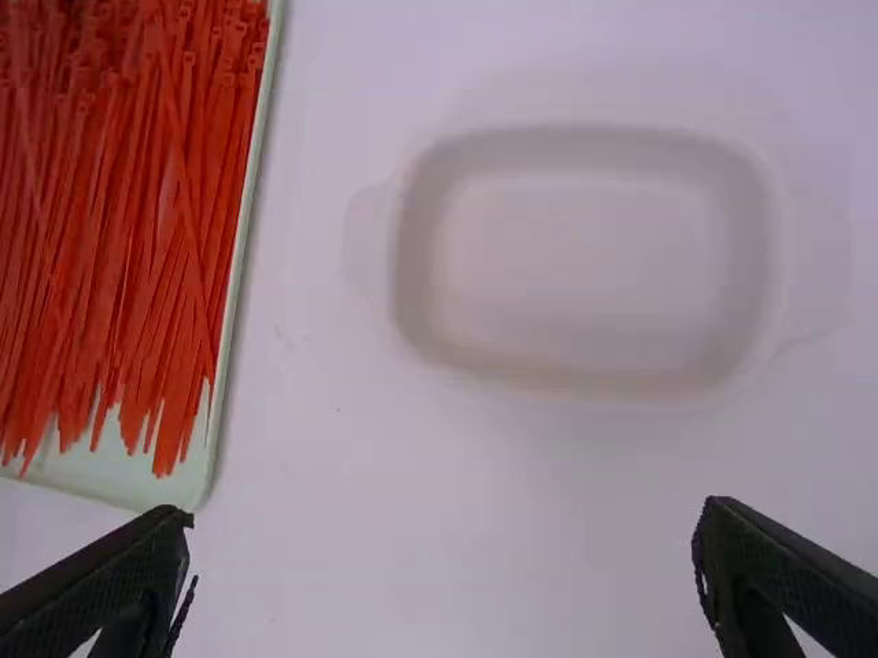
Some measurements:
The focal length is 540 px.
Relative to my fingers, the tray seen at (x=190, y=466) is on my left.
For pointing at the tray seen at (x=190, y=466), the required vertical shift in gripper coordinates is down.
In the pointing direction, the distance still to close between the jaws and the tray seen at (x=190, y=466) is 207 mm.
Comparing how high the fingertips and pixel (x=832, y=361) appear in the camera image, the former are lower.
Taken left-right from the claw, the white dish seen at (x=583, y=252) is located 77 mm right.
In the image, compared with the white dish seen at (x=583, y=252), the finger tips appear lower.
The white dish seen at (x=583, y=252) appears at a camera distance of 298 mm.
